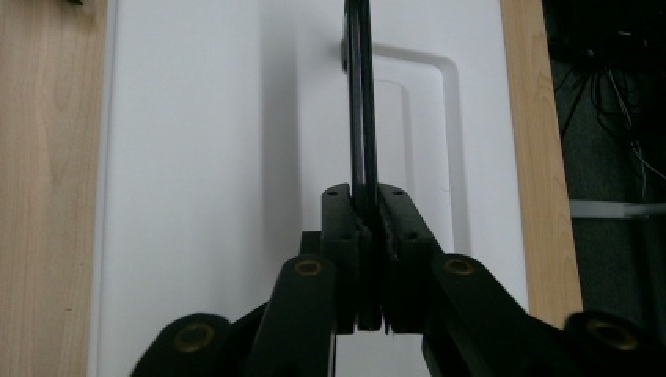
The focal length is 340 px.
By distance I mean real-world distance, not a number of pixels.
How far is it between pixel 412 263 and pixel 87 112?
0.254m

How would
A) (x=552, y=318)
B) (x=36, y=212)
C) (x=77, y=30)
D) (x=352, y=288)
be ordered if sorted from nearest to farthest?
1. (x=352, y=288)
2. (x=36, y=212)
3. (x=77, y=30)
4. (x=552, y=318)

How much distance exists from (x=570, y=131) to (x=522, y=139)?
123.7 centimetres

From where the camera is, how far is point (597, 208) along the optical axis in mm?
1310

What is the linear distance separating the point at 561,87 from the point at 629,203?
550mm

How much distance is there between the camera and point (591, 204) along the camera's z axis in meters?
1.302

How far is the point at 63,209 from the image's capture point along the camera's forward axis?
0.222m

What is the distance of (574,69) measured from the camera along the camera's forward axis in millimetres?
1382

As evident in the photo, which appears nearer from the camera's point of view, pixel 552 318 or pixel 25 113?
pixel 25 113

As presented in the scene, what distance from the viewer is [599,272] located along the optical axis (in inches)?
51.41

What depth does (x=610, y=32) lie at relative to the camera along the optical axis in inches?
48.29

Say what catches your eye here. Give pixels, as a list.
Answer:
- handle (362, 95)

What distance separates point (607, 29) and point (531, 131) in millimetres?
1265

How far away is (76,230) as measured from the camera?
223 mm

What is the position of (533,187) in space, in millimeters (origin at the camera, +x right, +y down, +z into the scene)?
(218, -1, 369)

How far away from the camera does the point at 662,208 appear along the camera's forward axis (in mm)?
1252

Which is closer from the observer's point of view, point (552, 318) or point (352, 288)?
point (352, 288)

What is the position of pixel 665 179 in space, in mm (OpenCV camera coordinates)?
(1399, -35, 1428)
